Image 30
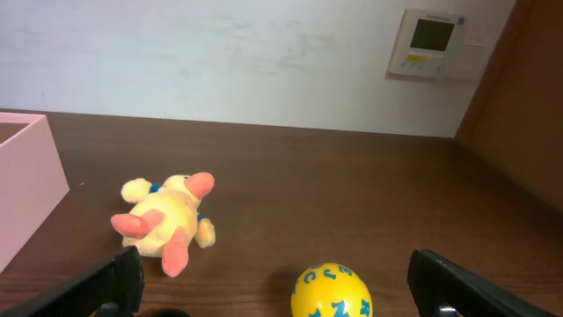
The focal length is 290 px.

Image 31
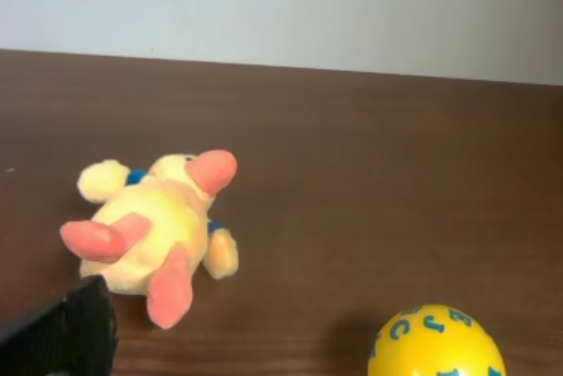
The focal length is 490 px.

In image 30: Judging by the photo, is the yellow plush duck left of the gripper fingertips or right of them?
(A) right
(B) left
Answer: B
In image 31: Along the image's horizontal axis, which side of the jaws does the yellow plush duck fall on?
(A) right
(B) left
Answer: B
